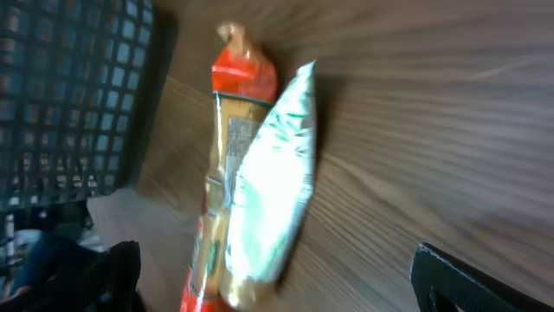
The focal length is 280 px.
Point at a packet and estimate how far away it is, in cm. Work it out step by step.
Position in the image: (272, 196)
Edges: (236, 178), (312, 192)
Size in the image = √((312 - 236)² + (192 - 178)²) = 77 px
True size ≈ 7.0 cm
Depth = focal length × true size / size in the image = 280 × 7.0 / 77 = 25.5 cm
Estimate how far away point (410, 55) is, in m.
0.208
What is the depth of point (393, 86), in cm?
21.5
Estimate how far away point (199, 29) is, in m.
0.427
